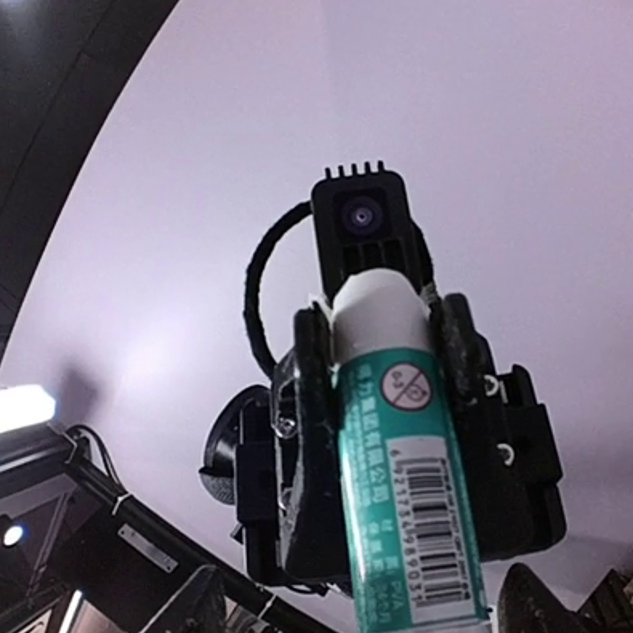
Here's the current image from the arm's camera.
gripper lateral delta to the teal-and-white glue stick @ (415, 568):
0.009 meters right.
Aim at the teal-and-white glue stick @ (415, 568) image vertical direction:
Up.
